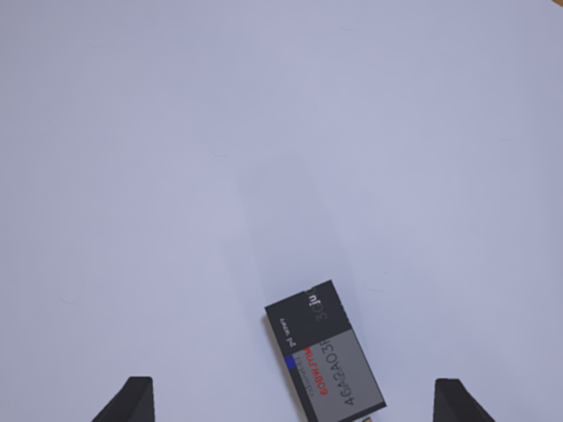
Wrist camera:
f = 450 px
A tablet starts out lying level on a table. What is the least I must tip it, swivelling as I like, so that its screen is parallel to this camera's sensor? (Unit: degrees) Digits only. 17
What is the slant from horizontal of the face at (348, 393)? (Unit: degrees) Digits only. 0
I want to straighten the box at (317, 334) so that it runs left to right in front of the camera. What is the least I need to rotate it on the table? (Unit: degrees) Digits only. 68
